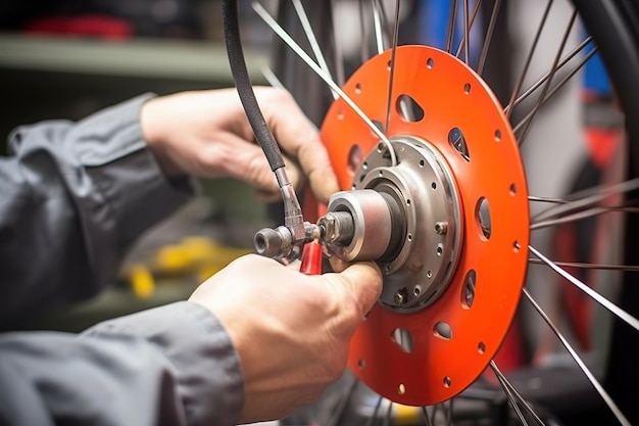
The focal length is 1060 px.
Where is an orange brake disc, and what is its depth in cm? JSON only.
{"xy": [477, 205], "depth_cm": 70.3}
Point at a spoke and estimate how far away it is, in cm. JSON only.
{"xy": [549, 78], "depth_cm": 73.3}
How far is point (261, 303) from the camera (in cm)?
67.2
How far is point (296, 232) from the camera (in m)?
0.72
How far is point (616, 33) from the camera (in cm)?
65.0
